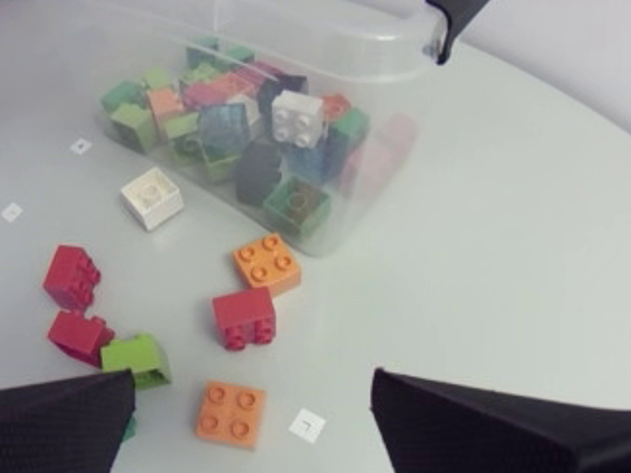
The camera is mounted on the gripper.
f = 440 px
Operator: Please work out how wide the orange brick is. Round it.
Robot: 0.03 m
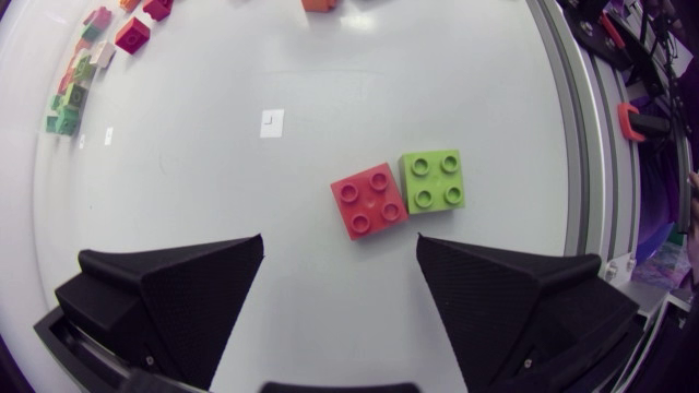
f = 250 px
Operator: Please work out how wide the red duplo brick near 371,201 is. Round it.
Robot: 0.03 m
